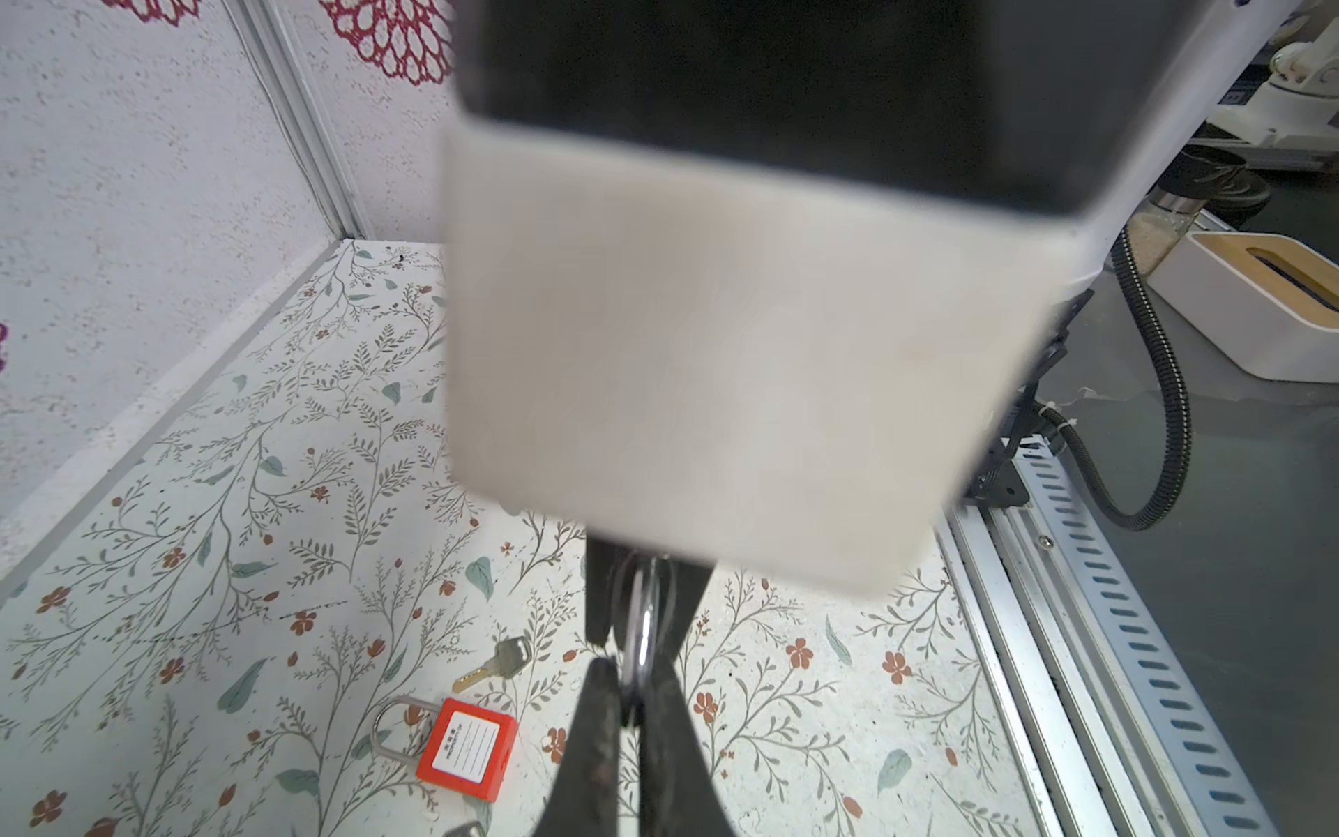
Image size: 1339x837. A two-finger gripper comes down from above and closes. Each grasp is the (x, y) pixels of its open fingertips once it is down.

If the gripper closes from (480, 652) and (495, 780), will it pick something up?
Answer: No

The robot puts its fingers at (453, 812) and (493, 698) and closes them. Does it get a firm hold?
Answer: Yes

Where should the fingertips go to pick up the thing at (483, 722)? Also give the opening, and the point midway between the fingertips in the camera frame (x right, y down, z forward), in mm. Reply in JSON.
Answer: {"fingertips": [[421, 737], [526, 767]], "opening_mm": 68, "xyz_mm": [-94, 190, 282]}

